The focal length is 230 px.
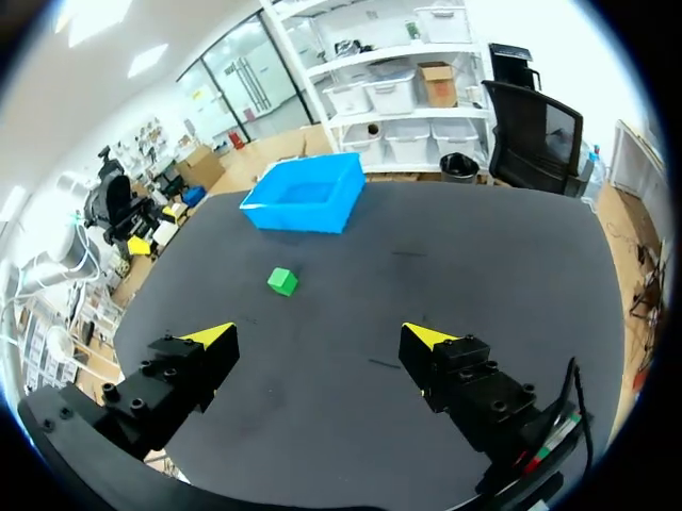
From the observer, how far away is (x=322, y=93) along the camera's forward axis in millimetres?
2426

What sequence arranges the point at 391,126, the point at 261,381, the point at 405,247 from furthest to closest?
1. the point at 391,126
2. the point at 405,247
3. the point at 261,381

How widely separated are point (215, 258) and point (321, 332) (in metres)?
0.34

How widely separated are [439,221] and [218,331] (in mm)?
342

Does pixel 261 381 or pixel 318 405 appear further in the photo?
pixel 261 381

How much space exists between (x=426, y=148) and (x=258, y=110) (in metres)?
3.23

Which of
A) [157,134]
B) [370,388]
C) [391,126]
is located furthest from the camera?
[157,134]

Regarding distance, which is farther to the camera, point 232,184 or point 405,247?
point 232,184

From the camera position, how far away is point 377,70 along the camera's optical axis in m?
1.10

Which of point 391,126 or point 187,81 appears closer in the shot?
point 391,126

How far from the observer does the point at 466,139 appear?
3.570ft

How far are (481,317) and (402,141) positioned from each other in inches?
53.84

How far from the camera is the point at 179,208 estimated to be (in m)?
2.59

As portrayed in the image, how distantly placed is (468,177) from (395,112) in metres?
0.56

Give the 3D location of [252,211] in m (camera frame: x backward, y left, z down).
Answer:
(-0.446, 0.158, -0.078)

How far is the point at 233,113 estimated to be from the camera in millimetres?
3385

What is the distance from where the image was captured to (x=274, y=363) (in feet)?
0.90

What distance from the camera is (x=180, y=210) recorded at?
101.80 inches

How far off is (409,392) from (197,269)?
50.5 cm

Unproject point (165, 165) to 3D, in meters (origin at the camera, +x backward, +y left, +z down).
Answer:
(-2.908, 2.760, -1.415)

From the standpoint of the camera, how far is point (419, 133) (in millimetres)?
1267

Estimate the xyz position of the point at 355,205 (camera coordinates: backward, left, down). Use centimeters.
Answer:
(-42.4, -5.2, -8.1)

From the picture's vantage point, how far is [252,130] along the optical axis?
3595 mm
